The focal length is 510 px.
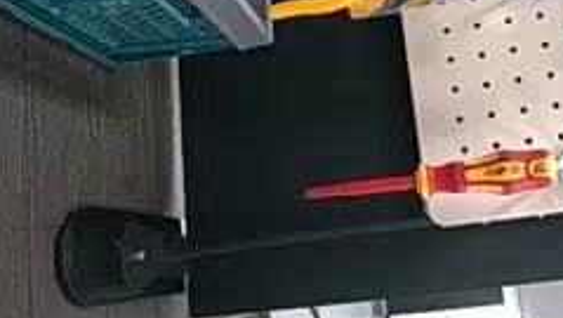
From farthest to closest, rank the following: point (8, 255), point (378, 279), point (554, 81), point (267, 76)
1. point (267, 76)
2. point (378, 279)
3. point (554, 81)
4. point (8, 255)

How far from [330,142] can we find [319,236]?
0.373ft

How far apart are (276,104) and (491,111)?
0.225 metres

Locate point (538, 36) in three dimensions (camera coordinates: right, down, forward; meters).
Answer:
(0.238, -0.114, 0.449)

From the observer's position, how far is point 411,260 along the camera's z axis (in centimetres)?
48.4

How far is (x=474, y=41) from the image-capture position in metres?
0.465

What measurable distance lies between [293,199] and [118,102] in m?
0.193

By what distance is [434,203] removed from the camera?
1.474 ft

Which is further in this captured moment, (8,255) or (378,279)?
(378,279)

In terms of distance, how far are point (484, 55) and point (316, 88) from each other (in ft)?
0.580

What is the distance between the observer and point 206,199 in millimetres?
570

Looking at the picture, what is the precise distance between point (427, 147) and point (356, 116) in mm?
96

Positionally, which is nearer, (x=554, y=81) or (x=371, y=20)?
(x=554, y=81)

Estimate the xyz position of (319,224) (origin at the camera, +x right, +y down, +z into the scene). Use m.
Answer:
(0.040, 0.069, 0.529)

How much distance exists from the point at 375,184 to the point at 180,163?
0.286 m

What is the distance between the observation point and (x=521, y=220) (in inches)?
17.95

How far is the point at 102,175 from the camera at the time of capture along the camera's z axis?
0.463m

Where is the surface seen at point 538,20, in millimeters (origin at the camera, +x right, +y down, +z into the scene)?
(239, -130, 451)

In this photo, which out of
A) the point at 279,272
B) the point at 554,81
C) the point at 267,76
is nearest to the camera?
the point at 554,81

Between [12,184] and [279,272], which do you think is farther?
[279,272]

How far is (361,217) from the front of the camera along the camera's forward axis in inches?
20.29

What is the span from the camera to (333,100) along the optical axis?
1.782ft

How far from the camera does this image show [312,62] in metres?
0.556
